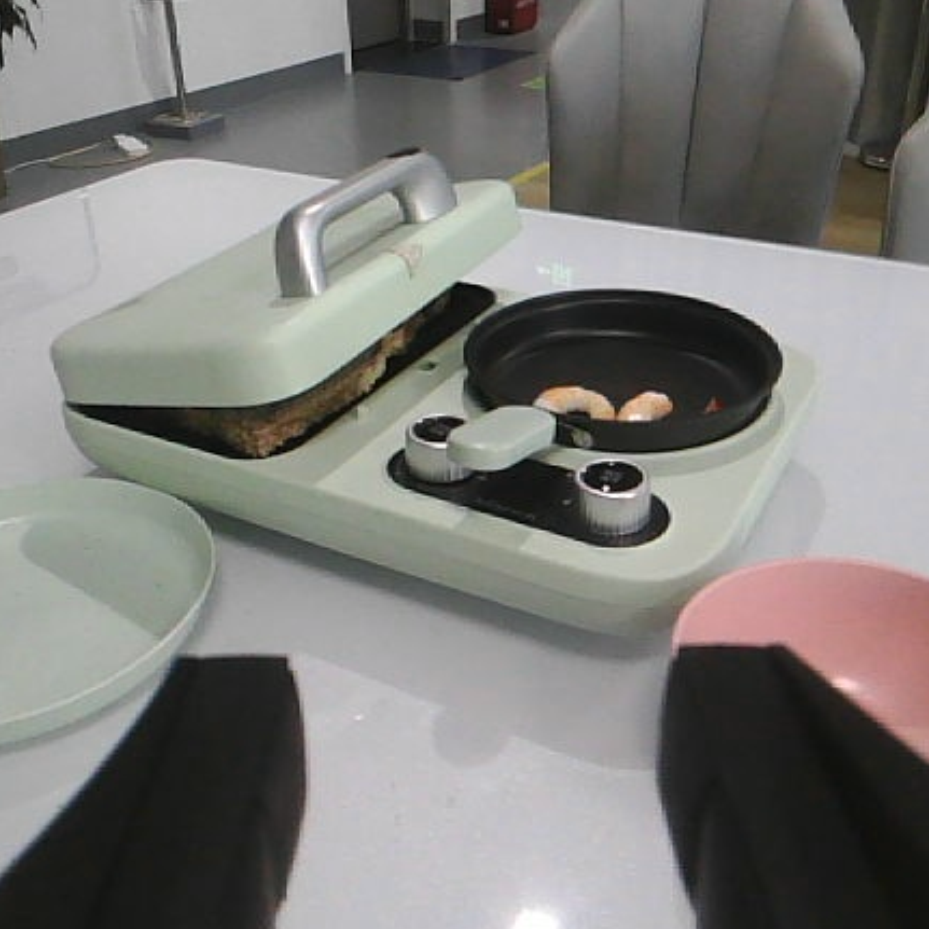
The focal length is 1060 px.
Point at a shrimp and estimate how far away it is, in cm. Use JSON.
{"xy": [565, 397], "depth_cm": 53.8}
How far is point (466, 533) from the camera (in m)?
0.446
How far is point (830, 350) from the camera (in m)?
0.729
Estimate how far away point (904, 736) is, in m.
0.404
